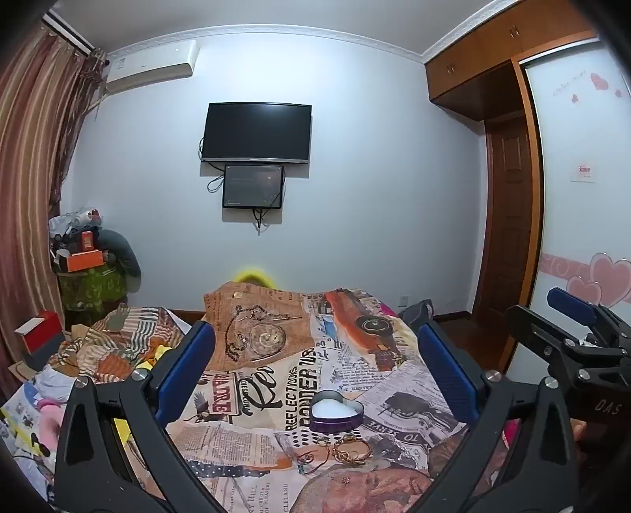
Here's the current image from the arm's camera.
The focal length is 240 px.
How far off is the TV near column 256, row 132 from whoever took this picture? A rough figure will do.
Answer: 1.4 m
What's the distance from my viewpoint to the purple heart-shaped tin near column 336, row 410? A rough figure will do.
Answer: 0.4 m
What depth would a depth sensor at the camera report for the newspaper-print cloth near column 252, row 434? A rough figure will do.
Answer: 0.3 m
What is the depth value of the wooden wardrobe near column 513, row 237? A rough figure will do.
Answer: 1.6 m
Checking: how far is the surface at column 335, row 164 from my camera right now? A rough figure will do.
Answer: 1.7 m
Tell me the distance from the viewpoint to the surface at column 119, row 180. A rough figure will do.
Answer: 1.3 m
